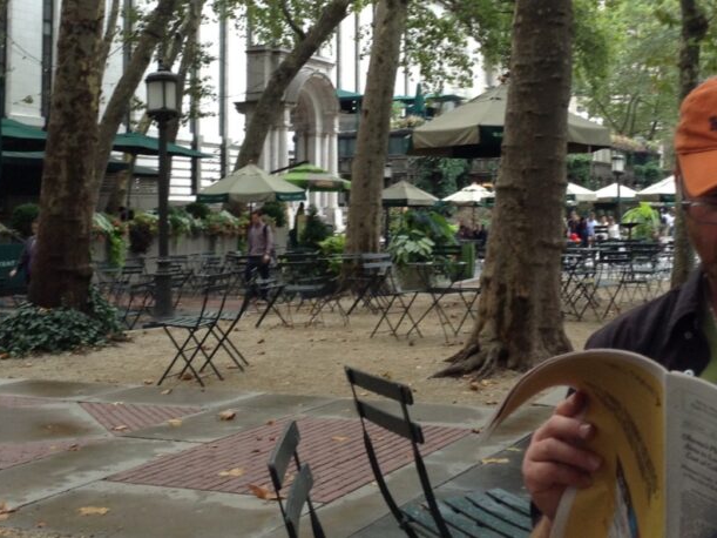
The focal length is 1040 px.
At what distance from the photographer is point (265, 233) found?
841 inches

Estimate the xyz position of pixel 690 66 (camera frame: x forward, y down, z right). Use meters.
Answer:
(16.26, -3.20, 5.24)

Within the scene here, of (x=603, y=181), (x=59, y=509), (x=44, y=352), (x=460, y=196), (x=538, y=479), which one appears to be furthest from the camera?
(x=603, y=181)

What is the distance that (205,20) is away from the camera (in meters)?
33.2

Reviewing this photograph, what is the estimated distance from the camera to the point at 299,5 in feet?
82.7

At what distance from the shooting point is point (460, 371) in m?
9.77

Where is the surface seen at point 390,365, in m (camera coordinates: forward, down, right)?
(10.85, 1.01, 0.33)

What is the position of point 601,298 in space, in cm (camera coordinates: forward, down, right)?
(1894, 55, 446)

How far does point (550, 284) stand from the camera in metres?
9.78

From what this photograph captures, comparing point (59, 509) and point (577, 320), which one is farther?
point (577, 320)

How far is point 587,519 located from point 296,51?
22.8m

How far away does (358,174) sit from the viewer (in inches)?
772

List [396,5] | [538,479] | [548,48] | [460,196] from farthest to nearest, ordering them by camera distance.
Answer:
[460,196]
[396,5]
[548,48]
[538,479]

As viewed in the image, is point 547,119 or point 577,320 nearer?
point 547,119

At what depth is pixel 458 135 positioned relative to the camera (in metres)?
12.4

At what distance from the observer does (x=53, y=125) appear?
12919 mm

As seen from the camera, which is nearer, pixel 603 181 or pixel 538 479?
pixel 538 479

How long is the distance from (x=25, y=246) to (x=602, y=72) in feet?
44.0

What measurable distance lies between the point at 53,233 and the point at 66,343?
1465 millimetres

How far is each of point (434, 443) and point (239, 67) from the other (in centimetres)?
3891

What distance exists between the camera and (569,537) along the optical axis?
176cm

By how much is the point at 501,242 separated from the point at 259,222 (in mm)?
12301

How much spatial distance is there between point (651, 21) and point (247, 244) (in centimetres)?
2108
